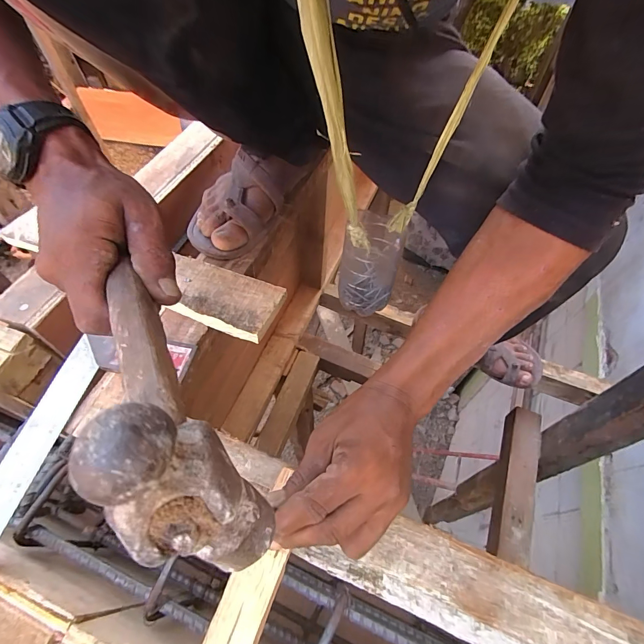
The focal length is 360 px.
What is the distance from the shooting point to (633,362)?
1051 mm

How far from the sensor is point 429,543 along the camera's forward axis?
276 millimetres

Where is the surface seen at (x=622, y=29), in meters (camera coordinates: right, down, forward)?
(0.155, -0.151, 0.185)

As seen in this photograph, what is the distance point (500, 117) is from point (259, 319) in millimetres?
303

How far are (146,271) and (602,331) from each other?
4.913 feet

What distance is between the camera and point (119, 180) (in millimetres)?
231

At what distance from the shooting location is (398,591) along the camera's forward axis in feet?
0.867

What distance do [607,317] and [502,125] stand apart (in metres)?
1.229

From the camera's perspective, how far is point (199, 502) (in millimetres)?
104

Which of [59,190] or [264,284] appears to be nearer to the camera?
[59,190]

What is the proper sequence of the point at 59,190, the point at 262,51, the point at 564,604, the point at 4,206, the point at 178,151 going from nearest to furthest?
1. the point at 59,190
2. the point at 564,604
3. the point at 262,51
4. the point at 178,151
5. the point at 4,206

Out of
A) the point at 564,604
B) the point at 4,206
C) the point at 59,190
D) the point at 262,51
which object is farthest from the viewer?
the point at 4,206

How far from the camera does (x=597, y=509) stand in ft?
3.193

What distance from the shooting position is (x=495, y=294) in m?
0.274

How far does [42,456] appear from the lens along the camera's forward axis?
305 mm

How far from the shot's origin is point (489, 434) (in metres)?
2.159

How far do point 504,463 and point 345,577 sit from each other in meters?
0.564

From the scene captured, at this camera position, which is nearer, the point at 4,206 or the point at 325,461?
the point at 325,461

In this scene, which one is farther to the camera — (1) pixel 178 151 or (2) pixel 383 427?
(1) pixel 178 151

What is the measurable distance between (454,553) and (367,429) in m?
0.121

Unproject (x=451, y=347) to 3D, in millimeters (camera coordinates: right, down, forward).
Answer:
(102, 20, 283)

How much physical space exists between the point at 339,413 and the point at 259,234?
0.262m

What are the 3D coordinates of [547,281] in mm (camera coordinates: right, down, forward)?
(167, -30, 264)
